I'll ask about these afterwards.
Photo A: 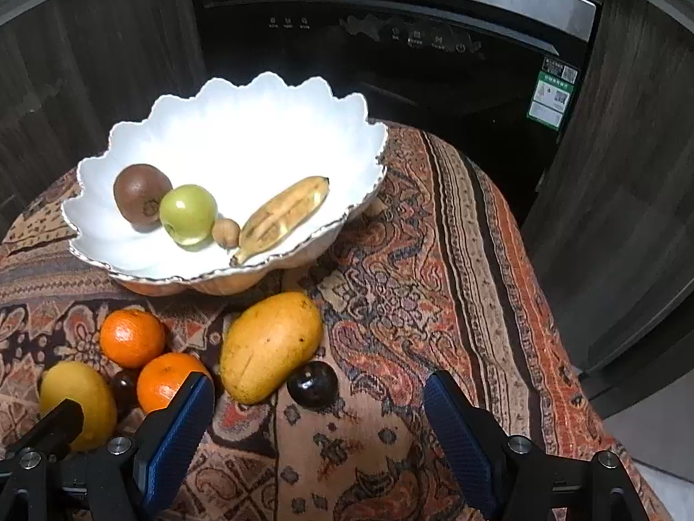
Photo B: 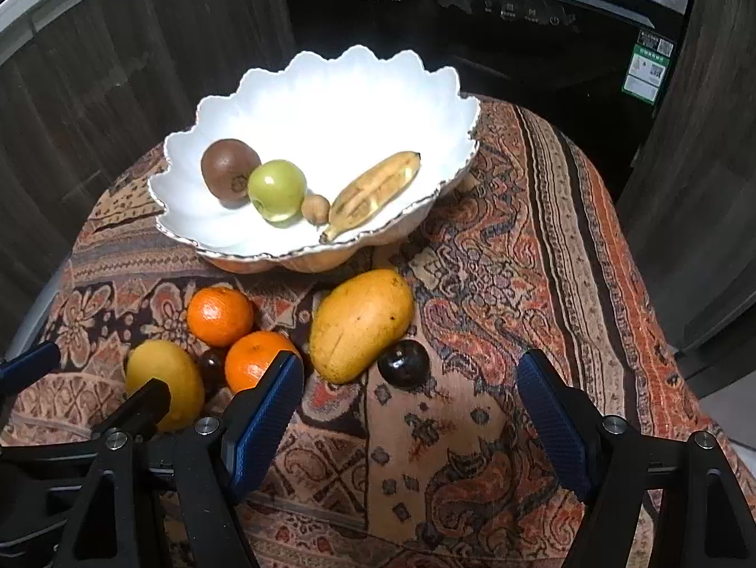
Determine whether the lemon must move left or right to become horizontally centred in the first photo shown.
right
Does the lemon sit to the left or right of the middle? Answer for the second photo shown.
left
